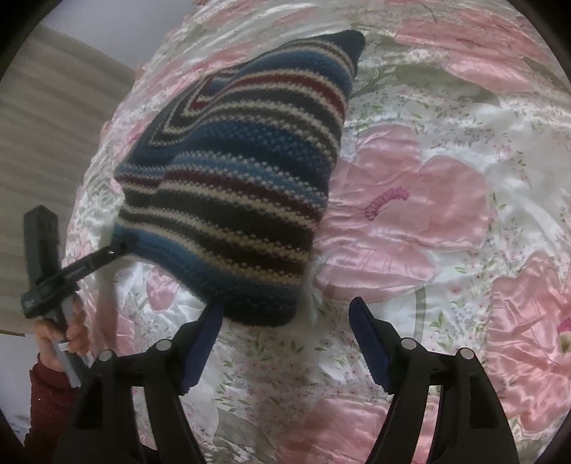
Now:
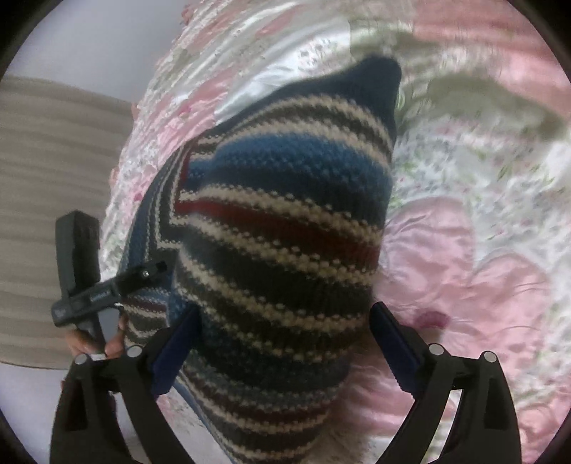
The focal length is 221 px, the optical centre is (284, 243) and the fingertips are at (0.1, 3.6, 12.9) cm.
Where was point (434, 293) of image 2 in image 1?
[395, 175]
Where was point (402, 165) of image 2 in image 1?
[371, 106]
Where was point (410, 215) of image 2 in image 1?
[375, 132]
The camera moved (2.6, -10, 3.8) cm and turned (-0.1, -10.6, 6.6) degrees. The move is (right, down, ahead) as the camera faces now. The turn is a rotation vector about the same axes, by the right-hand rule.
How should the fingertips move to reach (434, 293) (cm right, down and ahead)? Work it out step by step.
In image 1: (395, 175)
Lens distortion: too large to triangulate
Estimated depth ≈ 11.0 cm
Right of the camera ≈ 9.1 cm
Down from the camera ≈ 3.0 cm
Offset = (right, down, depth) - fingertips = (9.1, 3.0, 11.0) - (0.1, 3.6, 12.9) = (9.0, -0.6, -1.9) cm
Between the fingers? no
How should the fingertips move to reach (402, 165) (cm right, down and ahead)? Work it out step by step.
In image 1: (371, 106)
Lens distortion: too large to triangulate
Estimated depth ≈ 12.5 cm
Right of the camera ≈ 7.8 cm
Down from the camera ≈ -5.2 cm
Offset = (right, down, depth) - fingertips = (7.8, -5.2, 12.5) - (0.1, 3.6, 12.9) = (7.7, -8.8, -0.4) cm
Between the fingers? no
